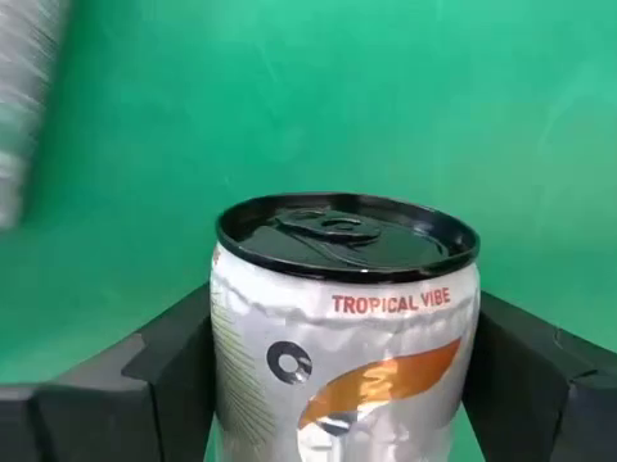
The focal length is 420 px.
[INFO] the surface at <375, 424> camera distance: 7.8 cm.
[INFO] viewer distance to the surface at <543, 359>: 6.7 cm.
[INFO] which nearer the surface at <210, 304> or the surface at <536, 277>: The surface at <210, 304>.
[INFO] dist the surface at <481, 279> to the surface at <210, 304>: 11.8 cm.
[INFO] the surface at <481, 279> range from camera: 16.4 cm.
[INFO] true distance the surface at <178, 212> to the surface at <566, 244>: 15.3 cm.
